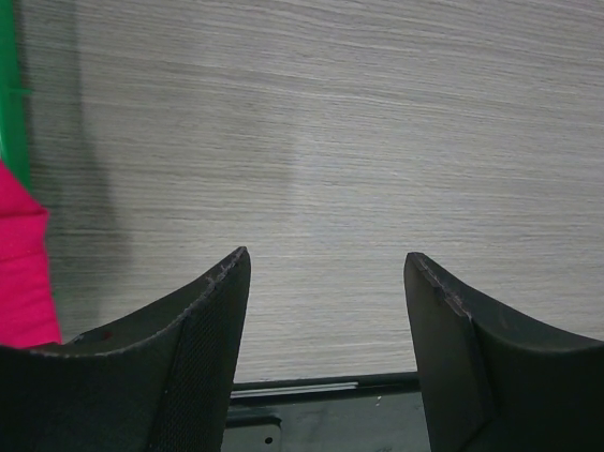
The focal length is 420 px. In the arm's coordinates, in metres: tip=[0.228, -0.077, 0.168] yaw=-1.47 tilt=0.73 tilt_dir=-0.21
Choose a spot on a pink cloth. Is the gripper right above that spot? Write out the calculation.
Pink cloth: pixel (25, 310)
Where the gripper would land: (273, 191)
Gap right in the image ~ -0.130 m
Gap up in the image ~ -0.041 m
Image right, in the arm's axes = (cos(yaw), sin(yaw)) = (cos(-1.47), sin(-1.47)) = (0.101, -0.995)
Image up, in the arm's axes = (-sin(yaw), cos(yaw)) = (0.995, 0.101)
Move = gap right * image right + gap up * image up = -0.130 * (0.101, -0.995) + (-0.041) * (0.995, 0.101) = (-0.054, 0.125) m
New position = tip + move = (0.228, -0.077) + (-0.054, 0.125) = (0.174, 0.048) m
Distance to move = sqrt((-0.054)**2 + 0.125**2) = 0.136 m
Lined up (within 0.02 m)? 0.136 >= 0.02, so no
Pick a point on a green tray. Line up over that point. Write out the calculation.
Green tray: pixel (11, 133)
Where the gripper would land: (273, 191)
Gap right in the image ~ -0.136 m
Gap up in the image ~ 0.042 m
Image right, in the arm's axes = (cos(yaw), sin(yaw)) = (cos(-1.47), sin(-1.47)) = (0.101, -0.995)
Image up, in the arm's axes = (-sin(yaw), cos(yaw)) = (0.995, 0.101)
Move = gap right * image right + gap up * image up = -0.136 * (0.101, -0.995) + 0.042 * (0.995, 0.101) = (0.028, 0.140) m
New position = tip + move = (0.228, -0.077) + (0.028, 0.140) = (0.256, 0.063) m
Distance to move = sqrt(0.028**2 + 0.140**2) = 0.143 m
Lined up before moving (within 0.02 m)? 0.143 >= 0.02, so no
